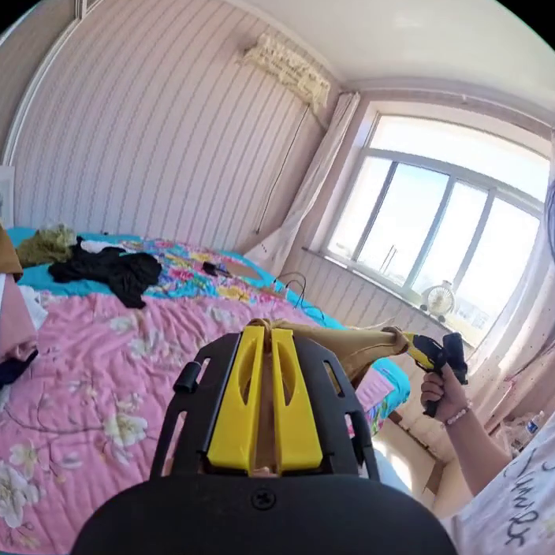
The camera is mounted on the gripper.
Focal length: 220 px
I want to know how far the point at <162, 392> is from the camera. (in mm) Leave out the unit.
Answer:
436
Not the pixel distance, the real one: how far is the black garment seen at <112, 266> from the point at <157, 205> (mm)? Leave out the unit.
Answer:
940
Could you check which is nearer to the camera, the point at <324, 416> or the point at <97, 178>?
Answer:
point at <324, 416>
